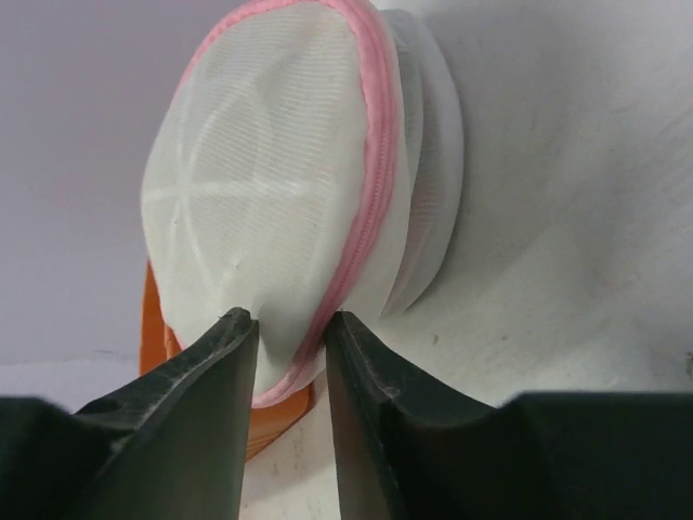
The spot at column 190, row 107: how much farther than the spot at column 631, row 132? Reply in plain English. With the spot at column 631, row 132 set to zero depth, the spot at column 190, row 107 sits at 3.3 centimetres.
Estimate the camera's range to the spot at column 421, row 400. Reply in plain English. Seen from the camera, the spot at column 421, row 400 lies at a depth of 7.8 centimetres.
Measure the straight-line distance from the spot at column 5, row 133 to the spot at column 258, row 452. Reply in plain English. The Euclidean distance from the spot at column 5, row 133 to the spot at column 258, row 452 measures 44.8 centimetres.
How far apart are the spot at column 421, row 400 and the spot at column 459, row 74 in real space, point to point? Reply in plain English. The spot at column 459, row 74 lies at a distance from the spot at column 421, row 400 of about 18.4 centimetres.
